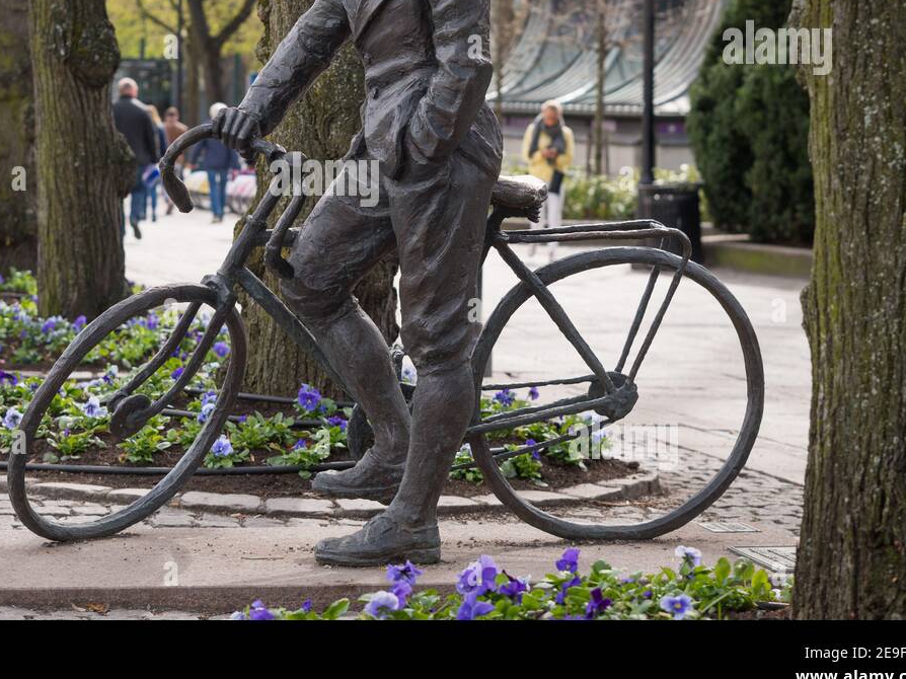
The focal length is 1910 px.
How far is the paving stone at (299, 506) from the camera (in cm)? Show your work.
Endpoints: (265, 505), (335, 509)
Actual span ~ 25.2 cm
Span in pixels = sqrt((335 - 265)**2 + (509 - 505)**2) = 70 px
Depth = focal length * actual span / span in pixels = 1910 * 25.2 / 70 = 687.6 cm
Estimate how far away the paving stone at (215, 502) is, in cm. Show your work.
Endpoints: (178, 500), (264, 506)
Actual span ~ 31.5 cm
Span in pixels = sqrt((264 - 178)**2 + (506 - 500)**2) = 86 px
Depth = focal length * actual span / span in pixels = 1910 * 31.5 / 86 = 699.6 cm
